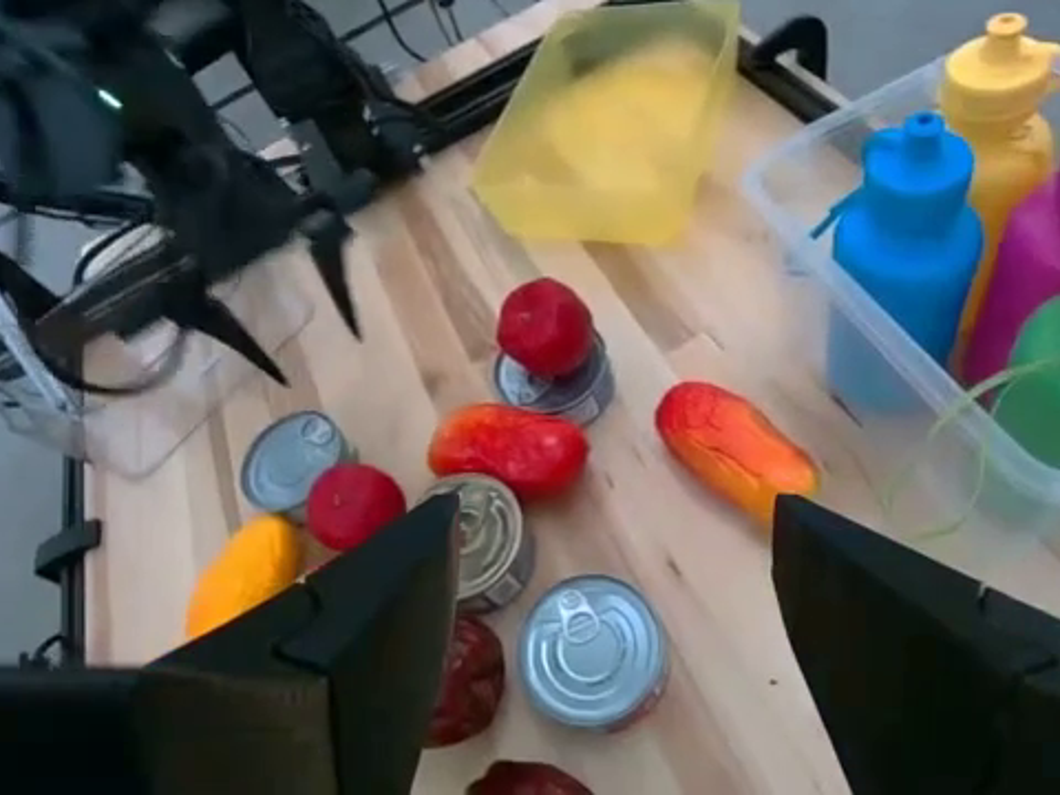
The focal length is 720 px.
### In a horizontally mirrored copy of this shot, the wrinkled orange-red mango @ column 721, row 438 sits on which side of the blue bottle @ column 908, row 241, left or right?
right

### Would cropping away the left half of this picture keep the wrinkled orange-red mango in view?
yes

